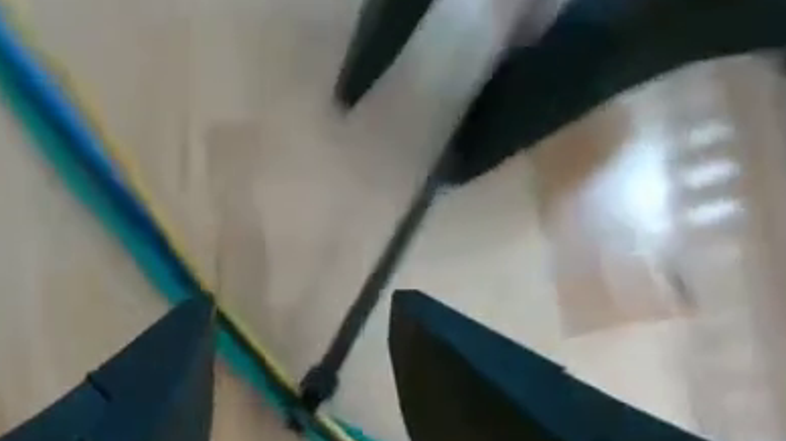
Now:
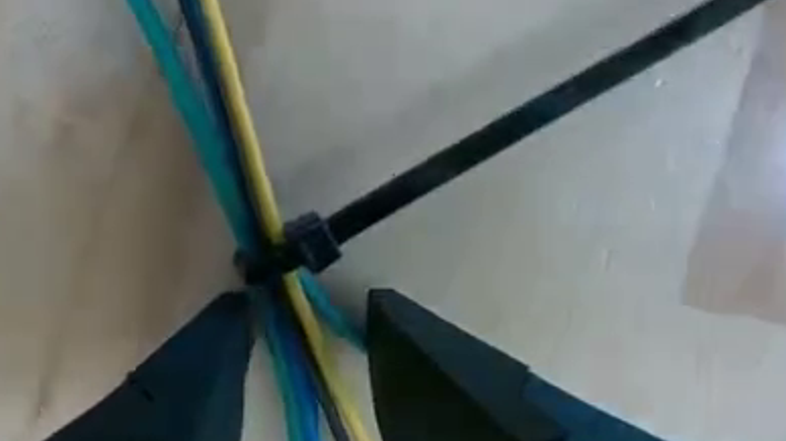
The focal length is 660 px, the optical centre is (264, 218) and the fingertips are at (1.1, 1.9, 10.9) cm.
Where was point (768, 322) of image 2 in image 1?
[618, 325]
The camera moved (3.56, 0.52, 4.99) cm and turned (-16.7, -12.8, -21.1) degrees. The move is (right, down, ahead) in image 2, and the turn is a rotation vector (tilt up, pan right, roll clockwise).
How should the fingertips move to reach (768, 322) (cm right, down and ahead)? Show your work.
In image 1: (618, 325)
Lens distortion: too large to triangulate
Depth by eye ~ 11.9 cm
Right of the camera = (x - centre x) * depth / focal length = (768 - 264) * 11.9 / 660 = 9.1 cm
Down from the camera = (y - centre y) * depth / focal length = (322 - 218) * 11.9 / 660 = 1.9 cm
From the fingertips = (right, down, depth) - fingertips = (9.1, 1.9, 11.9) - (1.1, 1.9, 10.9) = (8.0, 0.0, 1.0) cm
Between the fingers? no
